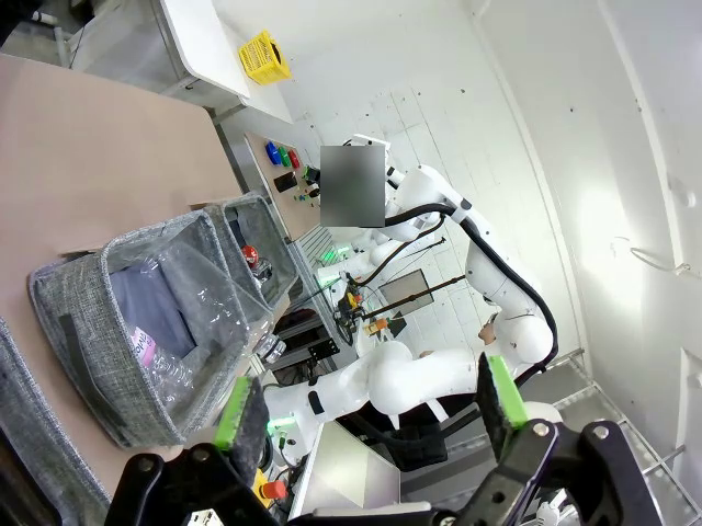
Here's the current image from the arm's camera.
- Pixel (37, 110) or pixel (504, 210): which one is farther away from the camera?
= pixel (504, 210)
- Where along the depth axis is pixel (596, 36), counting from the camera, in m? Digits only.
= 1.61
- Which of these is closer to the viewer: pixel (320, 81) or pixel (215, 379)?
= pixel (215, 379)
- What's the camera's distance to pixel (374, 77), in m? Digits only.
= 3.13
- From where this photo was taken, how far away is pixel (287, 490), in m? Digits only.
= 0.86
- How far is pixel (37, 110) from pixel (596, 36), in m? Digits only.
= 2.39
